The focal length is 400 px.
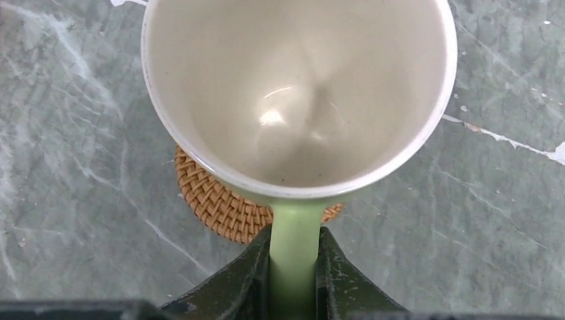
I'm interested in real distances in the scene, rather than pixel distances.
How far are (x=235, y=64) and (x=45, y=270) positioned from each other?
0.525ft

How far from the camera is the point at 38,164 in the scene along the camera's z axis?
0.773 feet

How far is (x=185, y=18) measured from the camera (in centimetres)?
12.1

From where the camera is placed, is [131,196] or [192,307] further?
[131,196]

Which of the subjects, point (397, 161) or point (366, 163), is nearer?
point (397, 161)

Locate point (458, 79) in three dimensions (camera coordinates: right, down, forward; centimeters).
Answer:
(10.5, -4.8, 23.4)

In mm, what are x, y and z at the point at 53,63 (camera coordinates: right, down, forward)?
(-136, -57, 252)

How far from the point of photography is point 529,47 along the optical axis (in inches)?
9.31

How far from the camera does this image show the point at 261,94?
0.550 feet

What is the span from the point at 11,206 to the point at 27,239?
0.069 ft

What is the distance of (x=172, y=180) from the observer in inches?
8.98

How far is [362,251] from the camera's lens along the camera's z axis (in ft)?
0.69

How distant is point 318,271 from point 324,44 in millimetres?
89

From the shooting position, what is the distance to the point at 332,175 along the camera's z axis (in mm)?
159

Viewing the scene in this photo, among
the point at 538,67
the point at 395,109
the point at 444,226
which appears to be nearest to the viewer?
the point at 395,109

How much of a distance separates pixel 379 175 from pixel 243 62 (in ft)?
0.26

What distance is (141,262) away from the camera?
0.22 meters

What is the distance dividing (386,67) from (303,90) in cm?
4.4

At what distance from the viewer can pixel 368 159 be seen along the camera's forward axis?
0.456ft

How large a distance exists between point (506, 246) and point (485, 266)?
0.055 feet

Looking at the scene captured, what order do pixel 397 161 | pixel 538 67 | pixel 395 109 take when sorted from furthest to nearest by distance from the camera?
pixel 538 67
pixel 395 109
pixel 397 161

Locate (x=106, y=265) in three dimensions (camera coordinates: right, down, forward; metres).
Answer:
(-0.094, 0.057, 0.218)

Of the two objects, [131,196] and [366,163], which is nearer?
[366,163]
